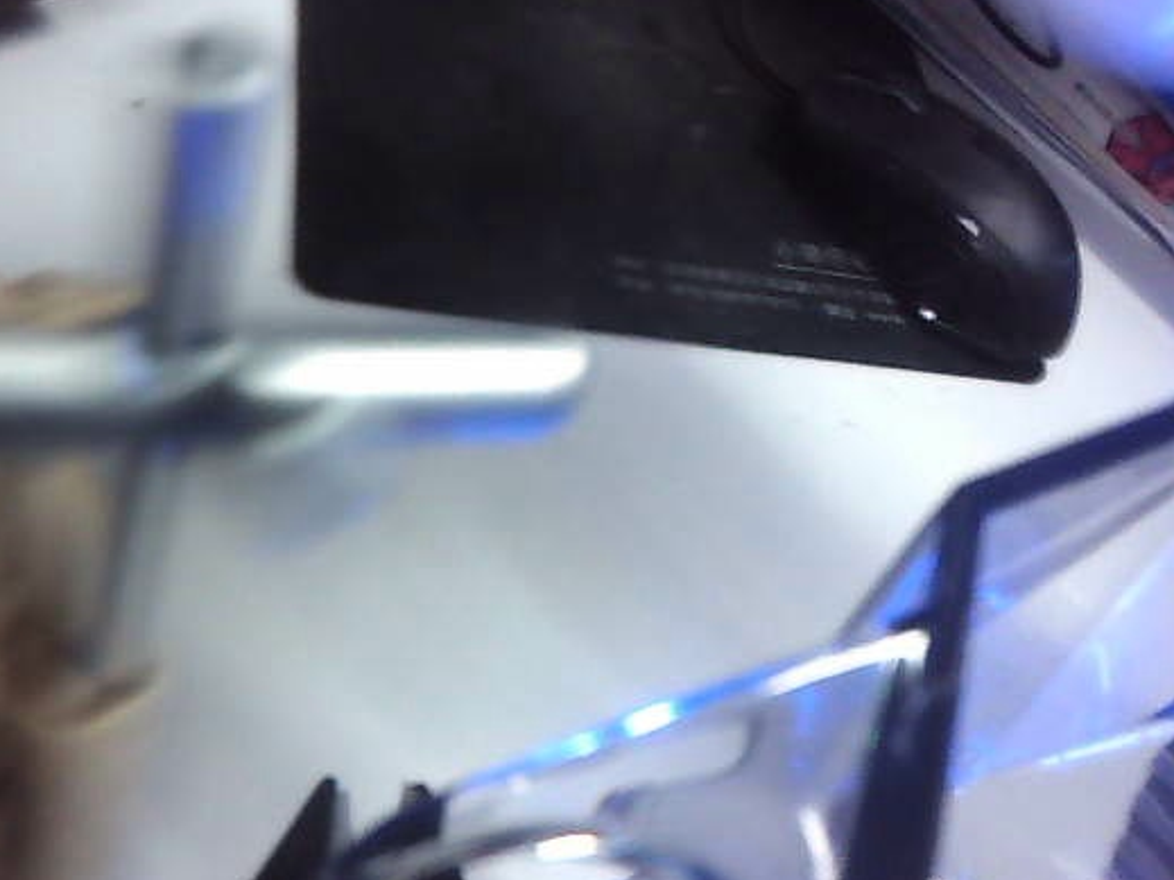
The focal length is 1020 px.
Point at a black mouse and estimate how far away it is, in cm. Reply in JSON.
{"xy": [957, 222], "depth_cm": 32.0}
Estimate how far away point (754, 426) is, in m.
0.291
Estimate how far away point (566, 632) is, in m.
0.239
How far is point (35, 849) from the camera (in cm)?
13.7
